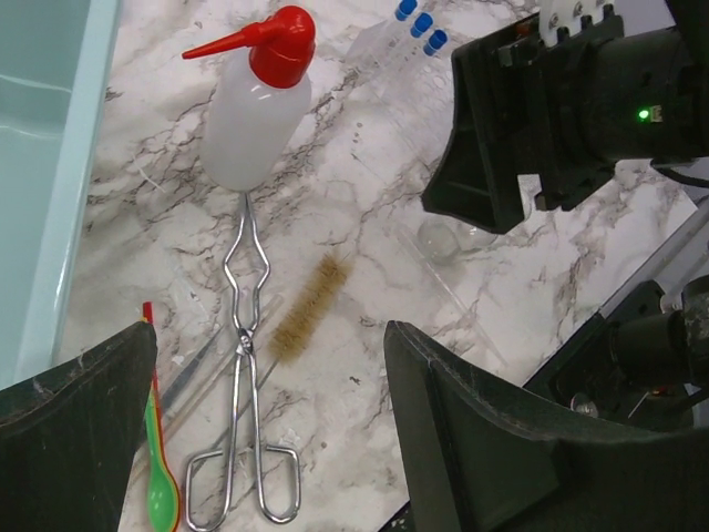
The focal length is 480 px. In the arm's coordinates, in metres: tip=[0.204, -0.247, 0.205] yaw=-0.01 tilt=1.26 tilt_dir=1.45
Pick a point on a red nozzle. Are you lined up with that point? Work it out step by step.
Red nozzle: at (279, 38)
Where the gripper would land, going straight down: (187, 399)
Offset right in the image ≈ 0.015 m
Offset up in the image ≈ 0.172 m
Image right, in the arm's axes = (cos(yaw), sin(yaw)) = (cos(-0.01), sin(-0.01)) = (1.000, -0.010)
Image up, in the arm's axes = (-sin(yaw), cos(yaw)) = (0.010, 1.000)
Move = offset right × image right + offset up × image up = 0.015 × (1.000, -0.010) + 0.172 × (0.010, 1.000) = (0.017, 0.172) m
Target = tip + move = (0.204, -0.247) + (0.017, 0.172) = (0.221, -0.075) m
Distance to move = √(0.017² + 0.172²) = 0.173 m
Lined up (within 0.02 m)? 0.173 ≥ 0.02, so no
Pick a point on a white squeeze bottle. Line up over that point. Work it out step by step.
White squeeze bottle: at (260, 104)
Where the gripper would land, going straight down: (187, 399)
Offset right in the image ≈ 0.017 m
Offset up in the image ≈ 0.161 m
Image right, in the arm's axes = (cos(yaw), sin(yaw)) = (cos(-0.01), sin(-0.01)) = (1.000, -0.010)
Image up, in the arm's axes = (-sin(yaw), cos(yaw)) = (0.010, 1.000)
Move = offset right × image right + offset up × image up = 0.017 × (1.000, -0.010) + 0.161 × (0.010, 1.000) = (0.019, 0.161) m
Target = tip + move = (0.204, -0.247) + (0.019, 0.161) = (0.223, -0.086) m
Distance to move = √(0.019² + 0.161²) = 0.162 m
Lined up before the move (within 0.02 m)? 0.162 ≥ 0.02, so no
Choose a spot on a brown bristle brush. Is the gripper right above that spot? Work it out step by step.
Brown bristle brush: at (312, 304)
Where the gripper would land, going straight down: (187, 399)
Offset right in the image ≈ 0.089 m
Offset up in the image ≈ 0.074 m
Image right, in the arm's axes = (cos(yaw), sin(yaw)) = (cos(-0.01), sin(-0.01)) = (1.000, -0.010)
Image up, in the arm's axes = (-sin(yaw), cos(yaw)) = (0.010, 1.000)
Move = offset right × image right + offset up × image up = 0.089 × (1.000, -0.010) + 0.074 × (0.010, 1.000) = (0.090, 0.073) m
Target = tip + move = (0.204, -0.247) + (0.090, 0.073) = (0.294, -0.174) m
Distance to move = √(0.090² + 0.073²) = 0.116 m
Lined up (within 0.02 m)? 0.116 ≥ 0.02, so no
